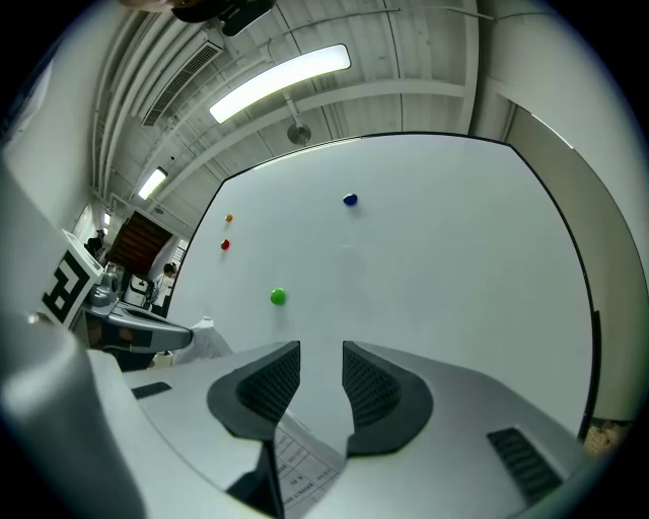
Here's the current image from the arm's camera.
Q1. What's the spatial distance between the point at [385, 323] and the point at [215, 144], in centimeters? Answer in JSON.
A1. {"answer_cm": 228.7}

Q2. Measured from the camera, is the point at [441, 281] farther than the point at [215, 144]? Answer in JSON.
A2. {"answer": false}

Q3. camera to the point at [321, 245] distance pls
Use centimeters. Answer in JSON.
A3. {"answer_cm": 29.2}

